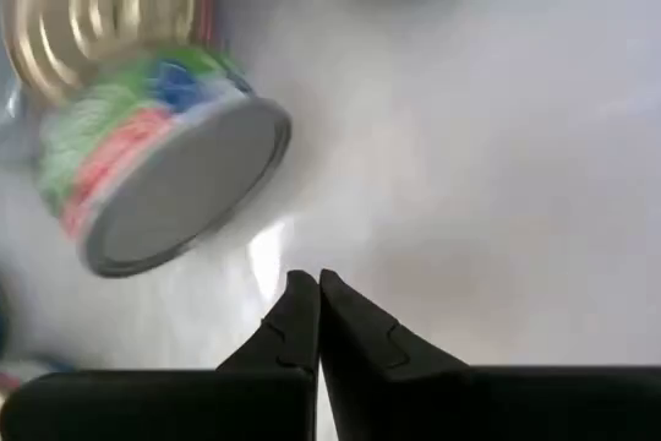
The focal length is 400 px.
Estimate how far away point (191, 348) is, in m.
0.196
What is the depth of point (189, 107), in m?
0.111
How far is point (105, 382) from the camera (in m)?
0.035
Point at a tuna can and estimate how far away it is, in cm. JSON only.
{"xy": [167, 145], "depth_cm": 10.8}
